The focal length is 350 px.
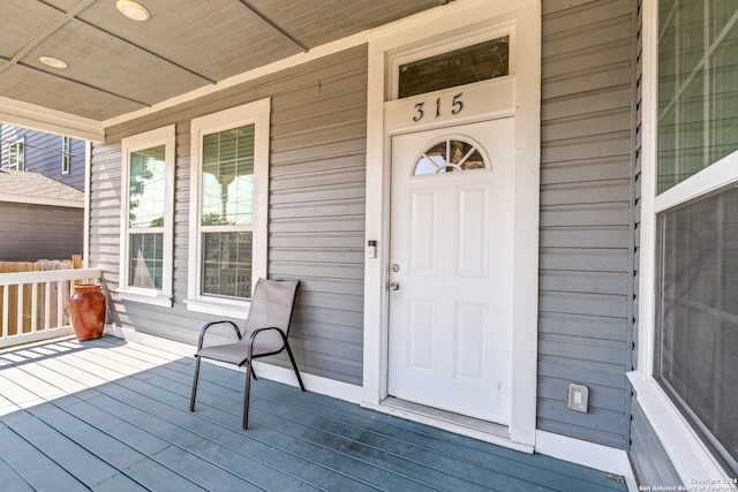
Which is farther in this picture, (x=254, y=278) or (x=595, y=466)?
(x=254, y=278)

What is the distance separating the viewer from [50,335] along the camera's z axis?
4.22 metres

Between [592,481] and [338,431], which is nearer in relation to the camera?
[592,481]

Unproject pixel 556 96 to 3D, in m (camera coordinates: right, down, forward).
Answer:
(1.07, -0.86, 2.02)

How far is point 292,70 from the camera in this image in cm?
303

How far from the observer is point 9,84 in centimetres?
348

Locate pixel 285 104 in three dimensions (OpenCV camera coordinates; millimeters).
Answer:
(-731, -1240, 3082)

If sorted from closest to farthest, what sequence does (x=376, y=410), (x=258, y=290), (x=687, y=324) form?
1. (x=687, y=324)
2. (x=376, y=410)
3. (x=258, y=290)

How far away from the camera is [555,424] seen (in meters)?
2.00

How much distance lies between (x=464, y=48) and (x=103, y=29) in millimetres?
2610

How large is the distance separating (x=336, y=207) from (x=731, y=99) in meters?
2.23

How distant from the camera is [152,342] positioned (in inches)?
159

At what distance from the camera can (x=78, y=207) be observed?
7.86 m

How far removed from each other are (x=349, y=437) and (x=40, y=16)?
351 cm

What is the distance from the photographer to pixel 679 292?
1299mm

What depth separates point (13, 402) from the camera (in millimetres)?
2594

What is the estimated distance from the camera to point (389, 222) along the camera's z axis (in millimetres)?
2588

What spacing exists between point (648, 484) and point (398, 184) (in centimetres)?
204

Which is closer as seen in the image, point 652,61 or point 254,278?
point 652,61

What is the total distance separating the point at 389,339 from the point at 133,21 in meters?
2.91

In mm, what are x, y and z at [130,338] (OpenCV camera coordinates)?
(-2870, 1112, 4250)

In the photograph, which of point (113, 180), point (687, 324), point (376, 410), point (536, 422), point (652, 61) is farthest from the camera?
point (113, 180)

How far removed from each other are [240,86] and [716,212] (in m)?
3.54
